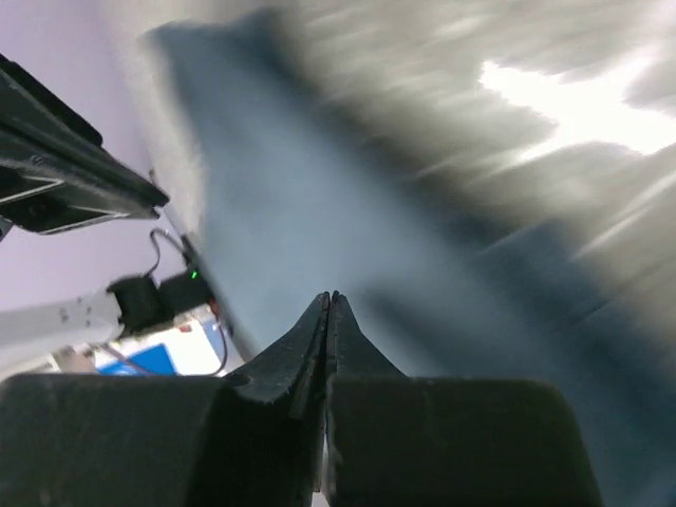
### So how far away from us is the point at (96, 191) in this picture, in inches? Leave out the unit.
6.3

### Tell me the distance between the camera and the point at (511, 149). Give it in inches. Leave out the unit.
4.2

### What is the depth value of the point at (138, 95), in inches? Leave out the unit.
23.3

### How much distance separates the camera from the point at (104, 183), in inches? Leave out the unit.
6.2

